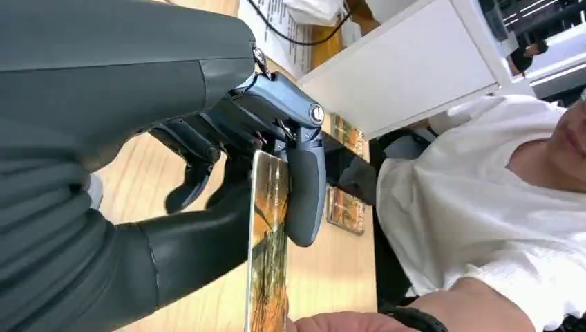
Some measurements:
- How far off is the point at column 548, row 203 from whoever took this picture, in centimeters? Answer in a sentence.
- The point at column 548, row 203 has a depth from the camera of 47.4 cm.
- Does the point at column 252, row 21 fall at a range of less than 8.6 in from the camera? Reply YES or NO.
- NO
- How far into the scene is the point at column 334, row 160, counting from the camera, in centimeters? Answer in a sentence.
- Relative to the camera, the point at column 334, row 160 sits at a depth of 44.5 cm.
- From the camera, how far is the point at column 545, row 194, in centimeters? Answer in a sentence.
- Seen from the camera, the point at column 545, row 194 lies at a depth of 48.3 cm.
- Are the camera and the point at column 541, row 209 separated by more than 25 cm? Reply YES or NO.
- YES
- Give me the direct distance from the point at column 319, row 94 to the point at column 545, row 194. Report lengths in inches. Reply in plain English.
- Straight-line distance, the point at column 319, row 94 to the point at column 545, row 194: 15.8 in.
